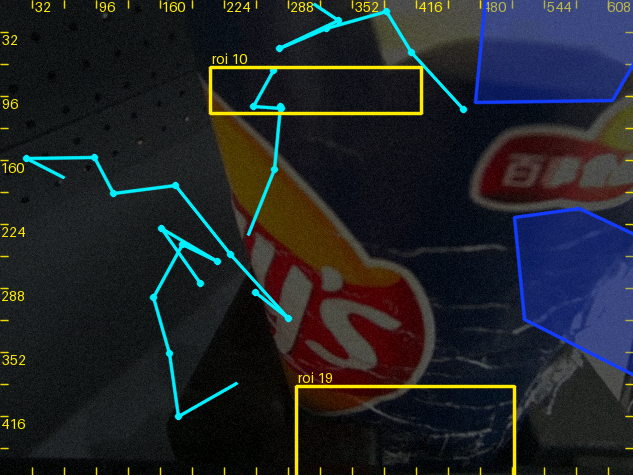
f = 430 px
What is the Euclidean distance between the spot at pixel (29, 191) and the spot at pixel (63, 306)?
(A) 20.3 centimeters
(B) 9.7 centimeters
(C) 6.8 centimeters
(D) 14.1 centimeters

(B)

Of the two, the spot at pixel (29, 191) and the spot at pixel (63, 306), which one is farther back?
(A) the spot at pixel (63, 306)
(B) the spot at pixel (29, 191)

(B)

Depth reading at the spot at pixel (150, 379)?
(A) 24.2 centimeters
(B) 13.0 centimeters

(A)

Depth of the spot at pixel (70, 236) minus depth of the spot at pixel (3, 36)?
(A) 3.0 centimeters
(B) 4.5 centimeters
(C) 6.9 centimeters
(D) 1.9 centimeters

(B)

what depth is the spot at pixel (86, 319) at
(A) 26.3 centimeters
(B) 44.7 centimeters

(A)

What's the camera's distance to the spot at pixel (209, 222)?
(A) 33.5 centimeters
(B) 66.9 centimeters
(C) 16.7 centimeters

(A)

